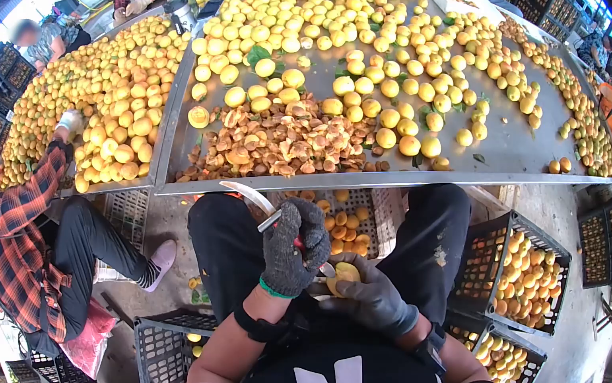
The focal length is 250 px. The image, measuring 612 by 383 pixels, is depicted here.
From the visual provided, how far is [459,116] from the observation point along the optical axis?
21.57 inches

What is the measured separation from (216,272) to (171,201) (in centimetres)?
68.5

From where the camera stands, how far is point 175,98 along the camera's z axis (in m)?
0.541

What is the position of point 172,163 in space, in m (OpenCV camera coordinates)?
(-0.321, -0.071, 0.528)

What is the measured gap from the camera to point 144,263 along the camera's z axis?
720 millimetres

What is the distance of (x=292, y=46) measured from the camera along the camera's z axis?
24.11 inches

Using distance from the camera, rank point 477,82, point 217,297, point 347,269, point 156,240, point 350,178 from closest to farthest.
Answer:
point 347,269, point 217,297, point 350,178, point 477,82, point 156,240

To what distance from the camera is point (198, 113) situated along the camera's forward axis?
523mm

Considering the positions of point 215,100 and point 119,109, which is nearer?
point 119,109

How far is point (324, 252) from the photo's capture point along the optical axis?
294mm

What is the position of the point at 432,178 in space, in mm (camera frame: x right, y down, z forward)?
(261, -29, 455)

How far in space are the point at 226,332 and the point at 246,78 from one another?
2.091 ft

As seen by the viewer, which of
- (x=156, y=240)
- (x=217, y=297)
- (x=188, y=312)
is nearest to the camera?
(x=217, y=297)

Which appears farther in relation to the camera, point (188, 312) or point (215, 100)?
point (188, 312)

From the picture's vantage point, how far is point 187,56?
1.942 feet

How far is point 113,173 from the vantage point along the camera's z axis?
0.459 m

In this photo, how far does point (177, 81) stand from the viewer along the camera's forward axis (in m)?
0.567

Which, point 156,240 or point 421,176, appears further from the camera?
point 156,240

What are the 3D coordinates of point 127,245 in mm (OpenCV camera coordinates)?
(-594, 178, 646)

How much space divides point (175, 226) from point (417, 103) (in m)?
0.945

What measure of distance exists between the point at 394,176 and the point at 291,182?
7.94 inches

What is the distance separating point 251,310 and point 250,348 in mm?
64

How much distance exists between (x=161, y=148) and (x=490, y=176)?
767 mm
